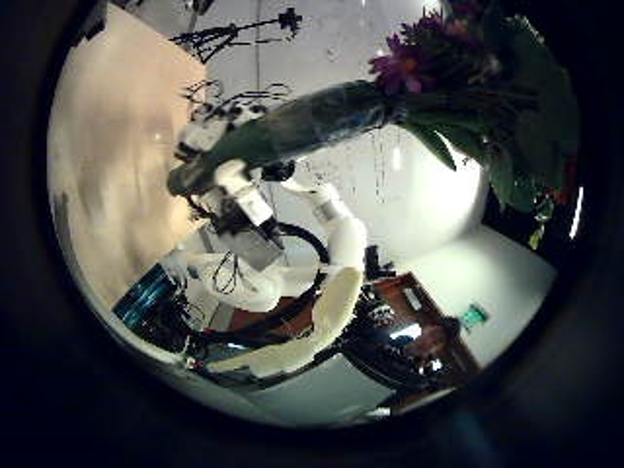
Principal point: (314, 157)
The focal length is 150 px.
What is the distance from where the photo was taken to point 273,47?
1038mm

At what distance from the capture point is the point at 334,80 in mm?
1088

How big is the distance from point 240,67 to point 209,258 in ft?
4.42

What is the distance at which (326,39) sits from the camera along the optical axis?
1.03 m

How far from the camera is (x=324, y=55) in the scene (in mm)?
1053

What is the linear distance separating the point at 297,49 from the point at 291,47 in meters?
0.05

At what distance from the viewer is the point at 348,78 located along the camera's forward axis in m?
1.08

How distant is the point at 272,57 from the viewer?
105.3 centimetres

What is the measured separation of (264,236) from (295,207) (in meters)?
1.08

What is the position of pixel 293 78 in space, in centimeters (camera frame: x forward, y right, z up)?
(108.4, -16.6, 63.1)

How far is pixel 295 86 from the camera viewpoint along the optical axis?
109.3 centimetres

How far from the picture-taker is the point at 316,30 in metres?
1.01

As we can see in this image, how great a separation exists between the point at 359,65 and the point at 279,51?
2.212 ft

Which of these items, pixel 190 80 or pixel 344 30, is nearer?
pixel 190 80

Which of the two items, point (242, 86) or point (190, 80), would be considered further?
point (242, 86)

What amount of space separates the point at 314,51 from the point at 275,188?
1165 millimetres

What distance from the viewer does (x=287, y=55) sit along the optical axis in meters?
1.05

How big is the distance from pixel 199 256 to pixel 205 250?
1.37m

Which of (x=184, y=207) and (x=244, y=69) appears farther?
(x=244, y=69)

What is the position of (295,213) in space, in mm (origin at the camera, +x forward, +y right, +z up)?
(1187, -158, -464)

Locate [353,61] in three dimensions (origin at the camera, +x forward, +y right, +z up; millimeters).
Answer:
(1060, 327, 798)
